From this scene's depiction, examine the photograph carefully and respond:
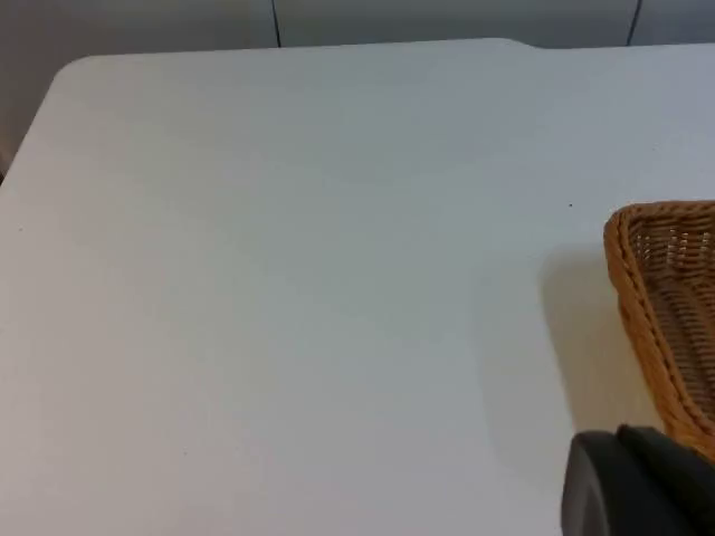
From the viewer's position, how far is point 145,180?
61.1 centimetres

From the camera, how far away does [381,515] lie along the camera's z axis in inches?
15.65

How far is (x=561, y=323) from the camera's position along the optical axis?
1.603 feet

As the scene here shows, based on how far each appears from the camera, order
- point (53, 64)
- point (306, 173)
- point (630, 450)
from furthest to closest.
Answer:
point (53, 64) → point (306, 173) → point (630, 450)

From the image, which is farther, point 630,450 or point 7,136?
point 7,136

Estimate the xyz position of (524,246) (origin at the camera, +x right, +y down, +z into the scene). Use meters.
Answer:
(0.128, -0.027, 0.540)

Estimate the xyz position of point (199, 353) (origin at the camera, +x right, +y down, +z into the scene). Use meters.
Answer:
(-0.113, 0.051, 0.479)

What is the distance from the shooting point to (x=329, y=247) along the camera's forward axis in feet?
1.788

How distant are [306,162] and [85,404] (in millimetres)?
284

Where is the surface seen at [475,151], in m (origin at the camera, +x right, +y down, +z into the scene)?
(0.103, -0.117, 0.621)

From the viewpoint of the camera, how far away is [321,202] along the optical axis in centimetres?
58.1

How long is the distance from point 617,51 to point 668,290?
0.342 meters

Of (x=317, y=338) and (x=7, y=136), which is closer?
(x=317, y=338)

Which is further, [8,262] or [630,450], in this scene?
[8,262]

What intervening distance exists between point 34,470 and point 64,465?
0.018 meters

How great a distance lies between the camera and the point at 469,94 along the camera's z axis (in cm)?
68.1

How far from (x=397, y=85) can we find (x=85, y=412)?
0.435m

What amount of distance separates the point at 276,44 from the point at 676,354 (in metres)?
0.561

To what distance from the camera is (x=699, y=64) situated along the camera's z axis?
27.47 inches

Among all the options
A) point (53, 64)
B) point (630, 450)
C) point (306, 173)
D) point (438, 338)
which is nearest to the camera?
point (630, 450)

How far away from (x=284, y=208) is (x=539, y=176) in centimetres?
22.1

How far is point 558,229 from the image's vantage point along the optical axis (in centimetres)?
55.0

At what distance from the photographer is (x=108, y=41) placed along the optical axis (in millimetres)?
792
